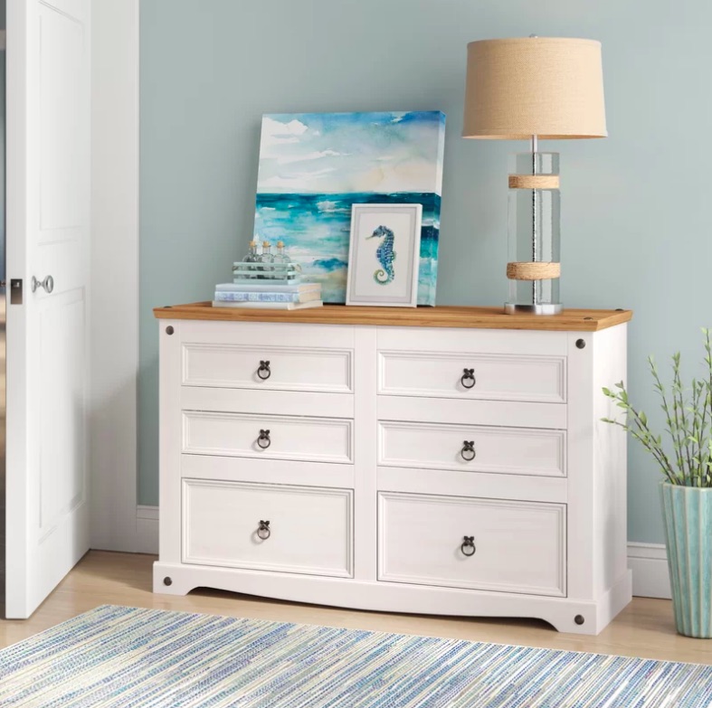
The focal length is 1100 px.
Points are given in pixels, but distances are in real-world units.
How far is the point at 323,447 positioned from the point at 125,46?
1.56 metres

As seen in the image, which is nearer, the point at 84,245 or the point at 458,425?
the point at 458,425

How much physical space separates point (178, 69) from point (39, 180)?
73 cm

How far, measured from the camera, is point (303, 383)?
3123mm

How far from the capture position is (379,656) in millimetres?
2744

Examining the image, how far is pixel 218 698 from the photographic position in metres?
2.48

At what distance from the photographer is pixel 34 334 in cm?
315

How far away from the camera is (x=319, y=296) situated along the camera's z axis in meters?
3.42

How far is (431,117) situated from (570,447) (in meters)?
1.12

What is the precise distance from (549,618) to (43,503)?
4.99ft

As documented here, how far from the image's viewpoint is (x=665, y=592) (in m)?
3.29

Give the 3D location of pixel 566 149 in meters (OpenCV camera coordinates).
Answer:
(0.63, -0.61, 3.30)

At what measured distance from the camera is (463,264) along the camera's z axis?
3.41 m

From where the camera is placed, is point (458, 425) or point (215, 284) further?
point (215, 284)

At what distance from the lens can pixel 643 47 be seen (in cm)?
320

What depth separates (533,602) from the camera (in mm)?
2951

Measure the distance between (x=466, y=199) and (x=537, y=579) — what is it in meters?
1.18

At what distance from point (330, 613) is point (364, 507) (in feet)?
1.03

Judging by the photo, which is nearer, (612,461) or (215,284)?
(612,461)

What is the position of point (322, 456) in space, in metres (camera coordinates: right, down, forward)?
(-0.10, 0.29, 3.12)

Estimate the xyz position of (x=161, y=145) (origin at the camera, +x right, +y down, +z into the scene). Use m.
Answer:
(-0.65, -0.70, 3.70)
